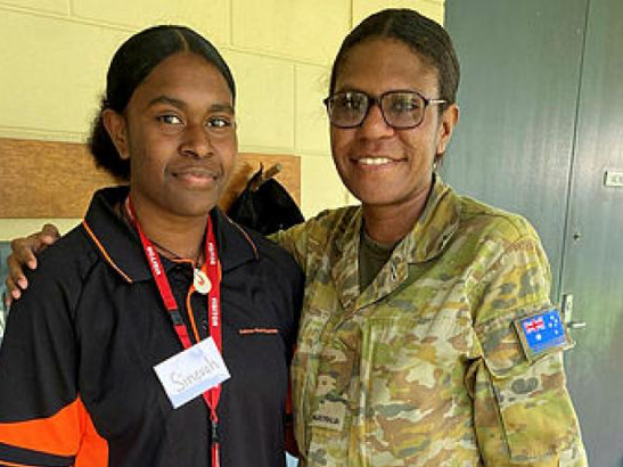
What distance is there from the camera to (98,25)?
1.24 m

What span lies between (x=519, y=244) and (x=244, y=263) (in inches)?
19.8

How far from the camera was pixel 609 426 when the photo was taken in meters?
2.91

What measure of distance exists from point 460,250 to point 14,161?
101 cm

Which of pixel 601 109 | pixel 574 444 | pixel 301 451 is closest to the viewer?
pixel 574 444

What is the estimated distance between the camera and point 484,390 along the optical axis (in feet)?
2.70

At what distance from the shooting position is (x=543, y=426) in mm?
797

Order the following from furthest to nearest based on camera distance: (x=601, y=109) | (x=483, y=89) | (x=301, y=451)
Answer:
(x=601, y=109) → (x=483, y=89) → (x=301, y=451)

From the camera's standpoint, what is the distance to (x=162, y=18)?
133cm

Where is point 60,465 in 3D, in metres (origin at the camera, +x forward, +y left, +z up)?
(0.81, 0.42, -0.39)

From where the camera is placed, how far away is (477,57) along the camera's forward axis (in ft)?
6.80

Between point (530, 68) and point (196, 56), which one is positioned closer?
point (196, 56)

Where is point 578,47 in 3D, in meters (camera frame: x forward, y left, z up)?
(2.37, -1.21, 0.85)

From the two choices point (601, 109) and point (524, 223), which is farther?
point (601, 109)

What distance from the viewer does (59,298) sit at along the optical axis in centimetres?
79

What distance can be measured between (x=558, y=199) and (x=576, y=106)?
0.44m

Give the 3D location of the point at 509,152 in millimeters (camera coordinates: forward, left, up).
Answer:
(2236, -857, 354)

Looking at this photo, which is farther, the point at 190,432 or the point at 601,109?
the point at 601,109

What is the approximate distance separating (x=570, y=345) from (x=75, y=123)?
1191 millimetres

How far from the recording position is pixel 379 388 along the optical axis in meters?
0.88

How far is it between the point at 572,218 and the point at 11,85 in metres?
2.44

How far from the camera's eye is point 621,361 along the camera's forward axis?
2.87m

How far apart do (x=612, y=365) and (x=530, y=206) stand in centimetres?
115
